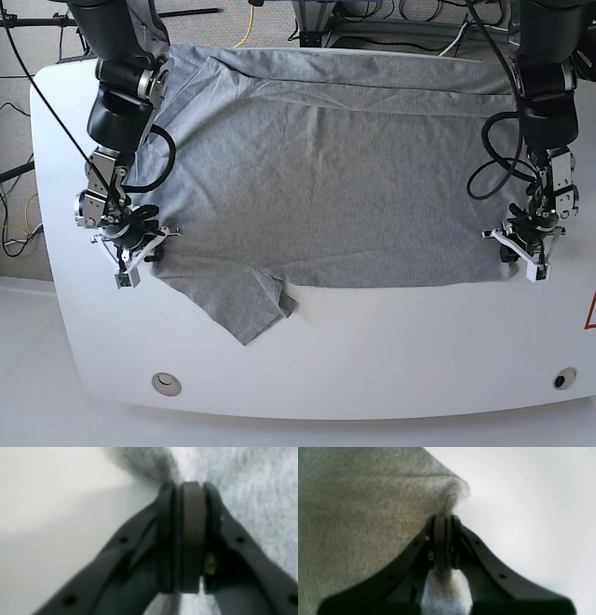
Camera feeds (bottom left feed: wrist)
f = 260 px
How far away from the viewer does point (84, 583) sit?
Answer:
2.8 inches.
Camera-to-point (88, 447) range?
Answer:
4.9 inches.
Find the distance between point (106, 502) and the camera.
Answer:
4.8 inches.
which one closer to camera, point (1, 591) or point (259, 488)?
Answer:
Point (259, 488).
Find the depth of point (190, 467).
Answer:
4.3 inches.
